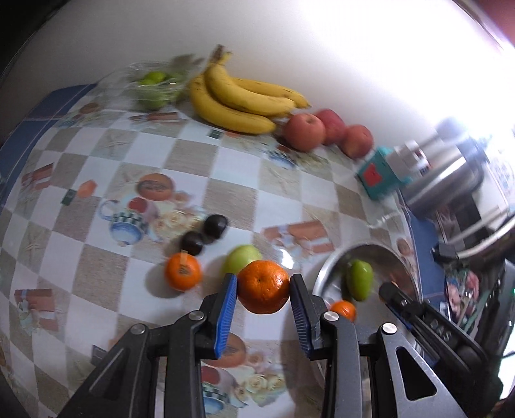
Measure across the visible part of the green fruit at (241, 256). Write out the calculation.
Real size ≈ 4.2 cm
Opposite edges: (219, 271), (256, 247)
Size in pixels = √((256 − 219)² + (271 − 247)²) = 44 px
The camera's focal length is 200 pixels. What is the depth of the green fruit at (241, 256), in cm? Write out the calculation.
Depth = focal length × real size / size in pixels = 200 × 4.2 / 44 = 19.1 cm
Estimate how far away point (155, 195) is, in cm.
21.2
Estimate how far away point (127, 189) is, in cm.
20.2
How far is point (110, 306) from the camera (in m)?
0.145
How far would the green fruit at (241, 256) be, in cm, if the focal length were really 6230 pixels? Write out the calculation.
Depth = focal length × real size / size in pixels = 6230 × 4.2 / 44 = 594.7 cm
